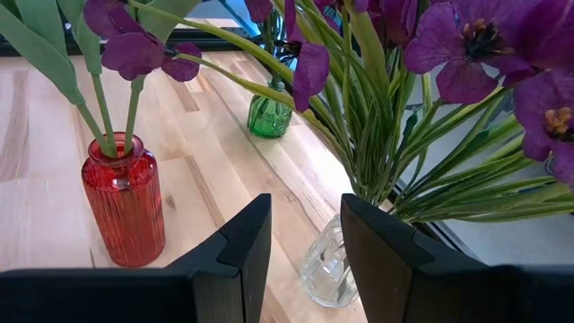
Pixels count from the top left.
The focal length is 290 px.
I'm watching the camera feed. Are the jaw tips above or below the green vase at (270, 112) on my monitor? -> below
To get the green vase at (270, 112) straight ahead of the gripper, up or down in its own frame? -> down
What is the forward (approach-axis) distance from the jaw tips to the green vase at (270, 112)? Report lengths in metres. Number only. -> 0.339
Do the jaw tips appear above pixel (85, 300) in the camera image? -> yes
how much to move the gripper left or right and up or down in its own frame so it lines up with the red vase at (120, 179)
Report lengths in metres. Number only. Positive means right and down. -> -0.132, 0.034
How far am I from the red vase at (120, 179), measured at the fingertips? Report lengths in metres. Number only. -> 0.168
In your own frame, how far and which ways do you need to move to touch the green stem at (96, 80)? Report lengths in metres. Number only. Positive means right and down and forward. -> -0.133, -0.038, 0.097
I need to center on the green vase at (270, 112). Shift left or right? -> left
